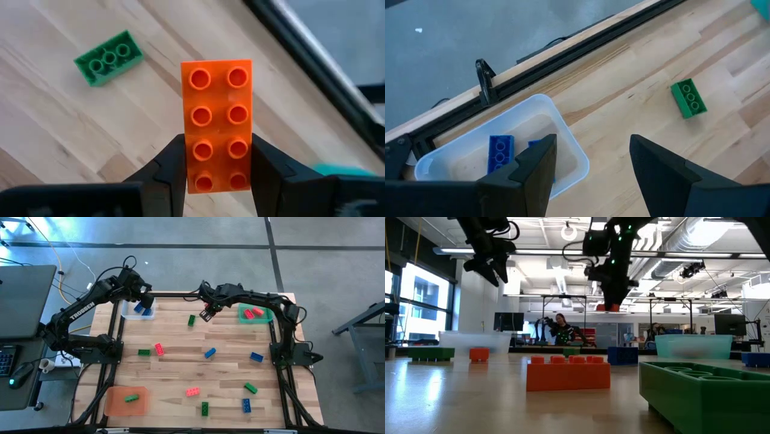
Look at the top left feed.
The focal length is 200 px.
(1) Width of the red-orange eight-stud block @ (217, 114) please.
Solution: 3.0 cm.
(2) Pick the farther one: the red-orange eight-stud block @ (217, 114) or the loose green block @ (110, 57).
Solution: The loose green block.
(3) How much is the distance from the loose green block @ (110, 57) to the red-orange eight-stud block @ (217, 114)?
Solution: 17.0 cm.
